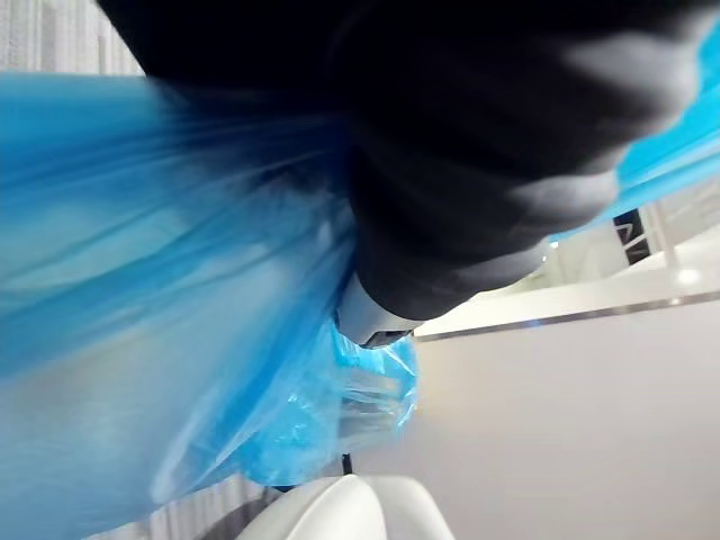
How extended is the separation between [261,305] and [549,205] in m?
0.080

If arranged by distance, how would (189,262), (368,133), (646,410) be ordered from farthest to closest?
(646,410), (189,262), (368,133)

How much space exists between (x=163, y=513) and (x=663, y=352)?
5.303ft

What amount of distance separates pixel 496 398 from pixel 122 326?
1.482m

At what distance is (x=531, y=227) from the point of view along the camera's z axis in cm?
7.1

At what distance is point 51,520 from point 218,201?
0.509 feet

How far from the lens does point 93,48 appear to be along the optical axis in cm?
72.0

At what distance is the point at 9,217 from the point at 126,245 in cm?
2.0

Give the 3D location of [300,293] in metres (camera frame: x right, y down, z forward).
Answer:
(-0.021, 0.004, 0.106)

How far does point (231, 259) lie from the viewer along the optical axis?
91 millimetres

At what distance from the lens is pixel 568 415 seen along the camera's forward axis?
1299mm

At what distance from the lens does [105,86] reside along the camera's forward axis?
0.064 m

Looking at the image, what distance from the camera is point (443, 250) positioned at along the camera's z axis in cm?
7.3

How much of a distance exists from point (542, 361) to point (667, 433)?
1.509 feet

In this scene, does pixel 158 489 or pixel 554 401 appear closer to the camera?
pixel 158 489

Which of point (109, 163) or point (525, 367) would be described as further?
point (525, 367)

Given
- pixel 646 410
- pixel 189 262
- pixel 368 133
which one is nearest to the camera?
pixel 368 133

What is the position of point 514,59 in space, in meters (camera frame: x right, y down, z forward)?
(0.020, -0.030, 0.046)

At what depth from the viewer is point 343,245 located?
104 mm

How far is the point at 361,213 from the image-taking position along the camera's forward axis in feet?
0.250

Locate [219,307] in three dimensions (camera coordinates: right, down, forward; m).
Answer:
(-0.044, 0.008, 0.099)

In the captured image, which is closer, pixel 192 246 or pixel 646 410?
pixel 192 246

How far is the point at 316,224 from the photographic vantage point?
3.83 inches
